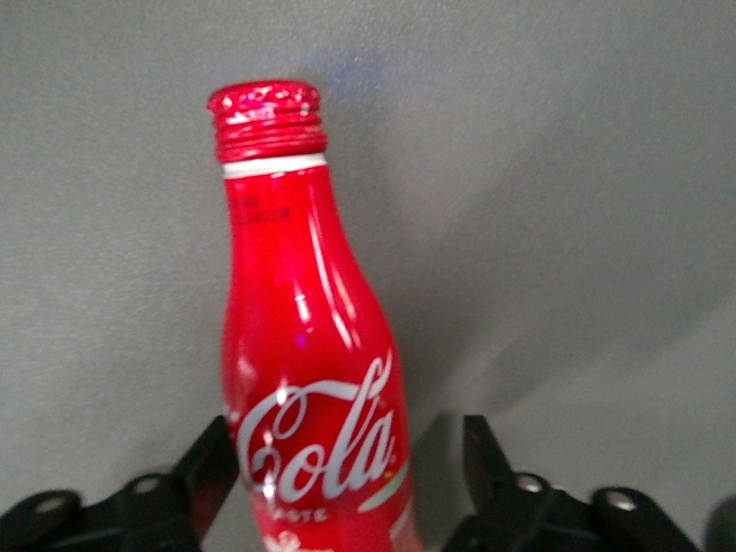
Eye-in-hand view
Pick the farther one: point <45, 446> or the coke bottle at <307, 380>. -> Farther: point <45, 446>
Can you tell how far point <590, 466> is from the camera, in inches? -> 7.0 inches.
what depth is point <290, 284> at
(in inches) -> Approximately 4.3 inches.
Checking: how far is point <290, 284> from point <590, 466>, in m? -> I'd say 0.148 metres.
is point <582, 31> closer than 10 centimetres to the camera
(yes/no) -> no
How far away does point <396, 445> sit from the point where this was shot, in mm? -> Close to 120 millimetres.
